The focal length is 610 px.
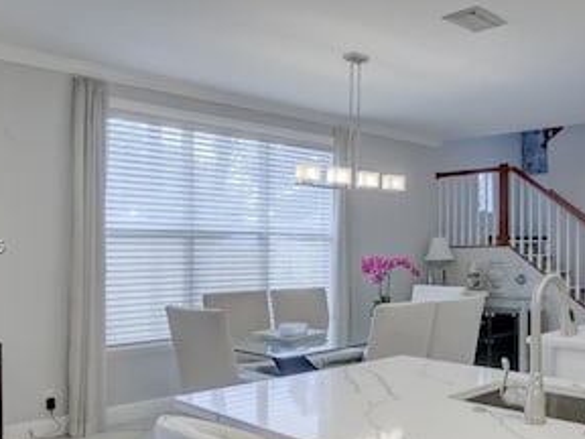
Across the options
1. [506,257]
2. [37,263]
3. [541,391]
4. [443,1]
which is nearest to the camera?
[541,391]

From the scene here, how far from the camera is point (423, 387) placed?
1928mm

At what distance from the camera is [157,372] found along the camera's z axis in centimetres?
494

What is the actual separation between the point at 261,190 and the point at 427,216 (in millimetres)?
2258

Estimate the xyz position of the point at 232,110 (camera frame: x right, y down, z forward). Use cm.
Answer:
(-47, -91, 540)

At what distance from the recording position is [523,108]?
17.8ft

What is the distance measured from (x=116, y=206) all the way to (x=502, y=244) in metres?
3.73

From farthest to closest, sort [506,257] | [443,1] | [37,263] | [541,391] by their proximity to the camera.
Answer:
[506,257] > [37,263] > [443,1] > [541,391]

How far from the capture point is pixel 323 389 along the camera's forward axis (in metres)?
1.95

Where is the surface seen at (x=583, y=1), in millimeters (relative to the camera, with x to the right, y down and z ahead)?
(1477, -1106, 2956)

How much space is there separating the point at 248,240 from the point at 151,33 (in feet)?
7.02

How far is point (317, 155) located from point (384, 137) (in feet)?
3.15

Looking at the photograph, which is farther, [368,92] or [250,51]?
[368,92]

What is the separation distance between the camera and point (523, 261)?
19.5 feet

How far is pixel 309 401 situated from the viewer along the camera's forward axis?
5.92ft

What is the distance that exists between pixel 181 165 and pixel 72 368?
5.70ft

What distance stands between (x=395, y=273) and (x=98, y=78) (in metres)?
3.42

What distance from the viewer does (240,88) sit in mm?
5089

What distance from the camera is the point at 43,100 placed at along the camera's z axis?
4505mm

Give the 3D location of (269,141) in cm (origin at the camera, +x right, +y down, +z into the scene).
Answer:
(-17, -69, 567)

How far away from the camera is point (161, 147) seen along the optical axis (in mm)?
5091

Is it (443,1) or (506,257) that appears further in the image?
(506,257)

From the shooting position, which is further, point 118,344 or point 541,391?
point 118,344
